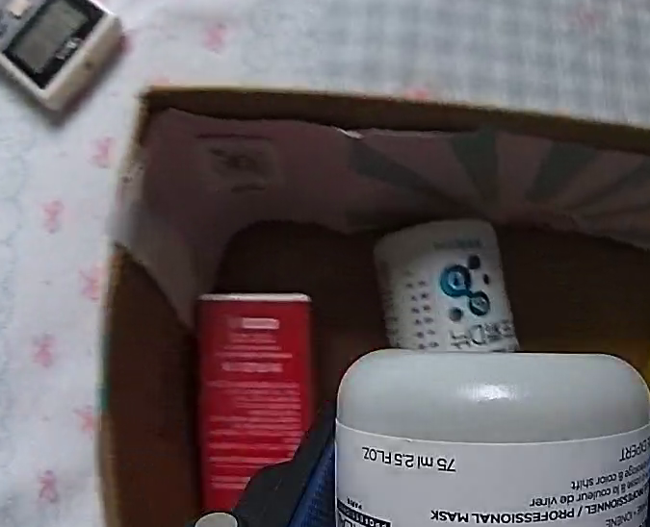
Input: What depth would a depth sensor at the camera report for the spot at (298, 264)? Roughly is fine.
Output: approx. 26 centimeters
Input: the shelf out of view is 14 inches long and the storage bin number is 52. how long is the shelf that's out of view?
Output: the shelf is 14 inches long.
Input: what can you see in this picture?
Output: there's an open cardboard box with a red carton and white containers, plus a small white device with a screen on a patterned cloth.
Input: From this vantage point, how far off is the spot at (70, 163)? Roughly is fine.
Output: approx. 30 centimeters
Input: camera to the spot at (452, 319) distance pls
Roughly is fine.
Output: approx. 22 centimeters
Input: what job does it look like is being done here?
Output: packing or unpacking a box
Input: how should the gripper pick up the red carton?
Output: grip it gently across its narrow sides so the carton doesn't get crushed.
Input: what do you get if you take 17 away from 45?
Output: 45 minus 17 is 28.
